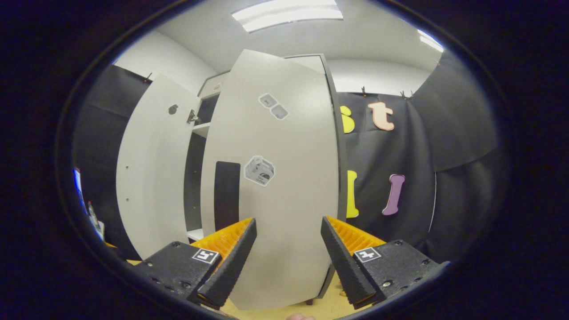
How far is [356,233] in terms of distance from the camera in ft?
0.320

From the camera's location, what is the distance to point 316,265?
230 millimetres

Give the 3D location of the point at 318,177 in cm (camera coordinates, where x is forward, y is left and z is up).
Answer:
(26.4, -6.2, -3.1)

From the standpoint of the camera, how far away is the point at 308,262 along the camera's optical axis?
0.749 feet

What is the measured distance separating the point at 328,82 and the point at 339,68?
1141 millimetres

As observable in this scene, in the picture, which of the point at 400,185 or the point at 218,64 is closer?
the point at 400,185

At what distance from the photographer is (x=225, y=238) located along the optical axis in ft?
0.328

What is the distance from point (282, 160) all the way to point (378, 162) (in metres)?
0.716

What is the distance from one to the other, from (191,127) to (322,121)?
44.8cm

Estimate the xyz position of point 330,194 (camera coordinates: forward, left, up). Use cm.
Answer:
(26.3, -8.7, -6.9)

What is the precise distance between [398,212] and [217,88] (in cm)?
117.4

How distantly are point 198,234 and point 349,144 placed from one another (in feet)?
3.024

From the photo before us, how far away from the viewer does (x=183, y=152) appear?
40.4cm

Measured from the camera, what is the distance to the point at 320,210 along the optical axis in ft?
0.830

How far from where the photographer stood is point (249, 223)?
138 millimetres

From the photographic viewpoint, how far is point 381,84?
2.784 feet

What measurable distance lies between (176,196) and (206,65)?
6.355ft

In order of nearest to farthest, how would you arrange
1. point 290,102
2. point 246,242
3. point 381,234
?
point 246,242, point 290,102, point 381,234

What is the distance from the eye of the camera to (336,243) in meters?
0.095

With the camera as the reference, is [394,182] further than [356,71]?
No

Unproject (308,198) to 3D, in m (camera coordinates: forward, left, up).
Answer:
(0.253, -0.042, -0.072)

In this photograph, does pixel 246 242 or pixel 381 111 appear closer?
pixel 246 242

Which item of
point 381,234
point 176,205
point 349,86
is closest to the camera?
point 176,205
